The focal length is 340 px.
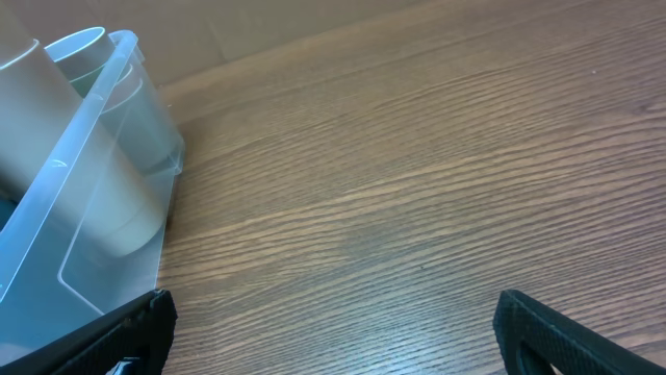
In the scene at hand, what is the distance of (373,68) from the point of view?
1.463 ft

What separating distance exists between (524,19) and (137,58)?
0.469 metres

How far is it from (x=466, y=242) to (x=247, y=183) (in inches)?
8.53

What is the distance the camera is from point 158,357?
0.091 meters

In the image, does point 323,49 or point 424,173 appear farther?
point 323,49

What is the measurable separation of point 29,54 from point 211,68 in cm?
39.1

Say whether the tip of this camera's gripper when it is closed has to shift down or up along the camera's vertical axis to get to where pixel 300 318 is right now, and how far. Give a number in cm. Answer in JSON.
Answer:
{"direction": "down", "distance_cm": 5.8}

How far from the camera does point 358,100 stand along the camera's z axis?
1.322ft

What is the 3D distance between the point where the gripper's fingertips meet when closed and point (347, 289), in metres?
0.155

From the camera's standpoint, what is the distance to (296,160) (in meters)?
0.355

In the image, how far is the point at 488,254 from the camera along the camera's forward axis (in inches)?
9.28

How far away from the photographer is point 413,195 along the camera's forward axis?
0.941ft

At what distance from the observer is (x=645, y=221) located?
22.4 cm

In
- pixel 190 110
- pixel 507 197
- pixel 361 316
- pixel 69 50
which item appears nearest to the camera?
pixel 361 316

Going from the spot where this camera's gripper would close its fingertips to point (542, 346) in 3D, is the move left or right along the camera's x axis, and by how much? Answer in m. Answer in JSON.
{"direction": "right", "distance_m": 0.047}

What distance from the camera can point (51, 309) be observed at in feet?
0.577

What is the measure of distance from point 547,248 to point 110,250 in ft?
1.017

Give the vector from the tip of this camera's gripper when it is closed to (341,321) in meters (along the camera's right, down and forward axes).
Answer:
(0.008, 0.057, 0.134)

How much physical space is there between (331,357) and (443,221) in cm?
12.9

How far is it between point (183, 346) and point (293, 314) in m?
0.085

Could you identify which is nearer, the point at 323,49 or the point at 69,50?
the point at 69,50

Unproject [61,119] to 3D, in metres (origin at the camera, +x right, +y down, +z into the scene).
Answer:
(-0.182, -0.045, 0.227)

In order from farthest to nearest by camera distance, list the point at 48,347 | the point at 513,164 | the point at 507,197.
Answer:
the point at 513,164 > the point at 507,197 > the point at 48,347

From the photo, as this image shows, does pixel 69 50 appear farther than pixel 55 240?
Yes

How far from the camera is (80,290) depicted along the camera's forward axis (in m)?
0.203

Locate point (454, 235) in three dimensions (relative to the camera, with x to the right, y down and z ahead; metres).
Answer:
(0.093, 0.037, 0.251)

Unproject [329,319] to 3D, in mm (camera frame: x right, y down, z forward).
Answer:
(0, 92, 232)
